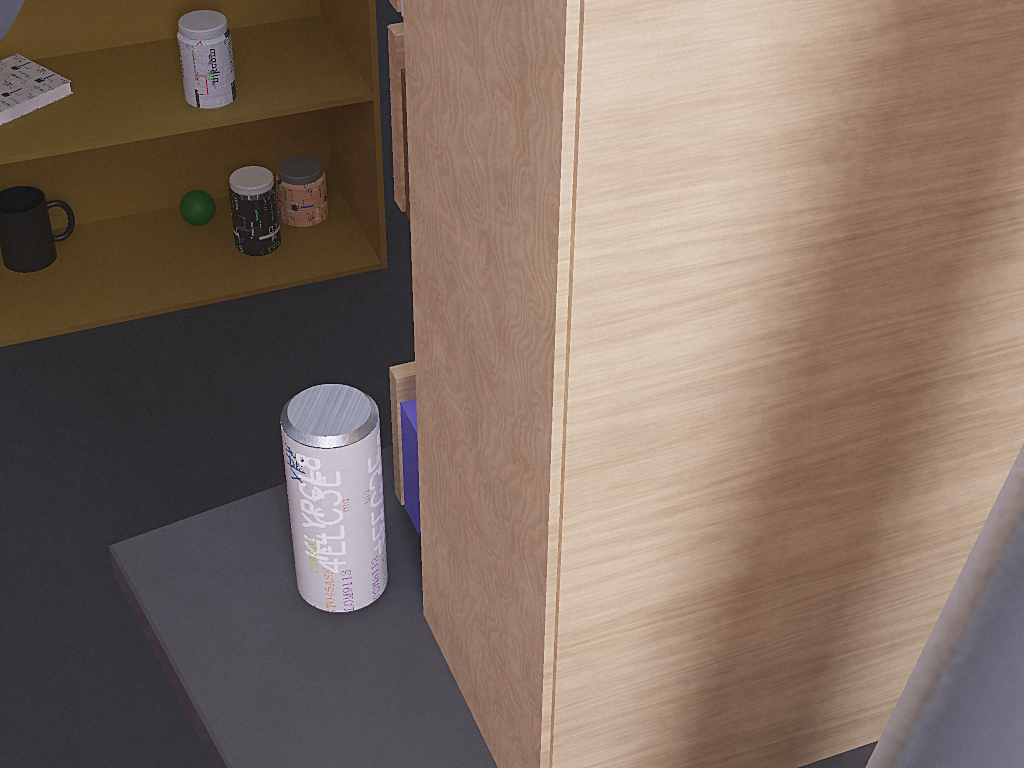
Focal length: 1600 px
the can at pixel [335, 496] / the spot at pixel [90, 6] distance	169.2 centimetres.
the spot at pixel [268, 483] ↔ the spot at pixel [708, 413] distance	150.0 centimetres.
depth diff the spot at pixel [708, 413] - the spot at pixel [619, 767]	-12.7 centimetres.
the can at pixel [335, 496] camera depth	86.8 centimetres.
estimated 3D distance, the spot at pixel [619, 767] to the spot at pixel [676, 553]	14.1 centimetres.
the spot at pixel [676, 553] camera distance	70.4 centimetres.
